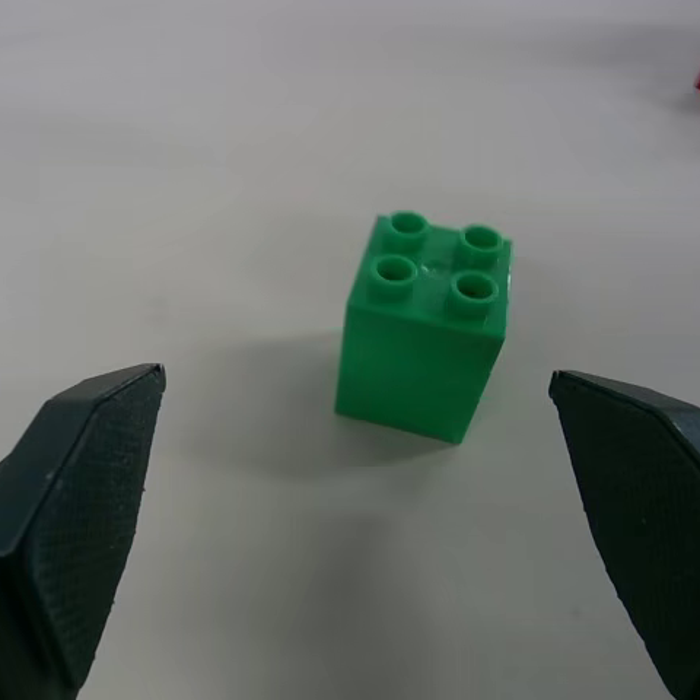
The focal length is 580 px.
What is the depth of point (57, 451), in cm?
6.5
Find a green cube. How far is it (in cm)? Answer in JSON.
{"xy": [425, 330], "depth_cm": 11.2}
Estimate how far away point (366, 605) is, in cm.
10.3
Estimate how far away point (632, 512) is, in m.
0.076
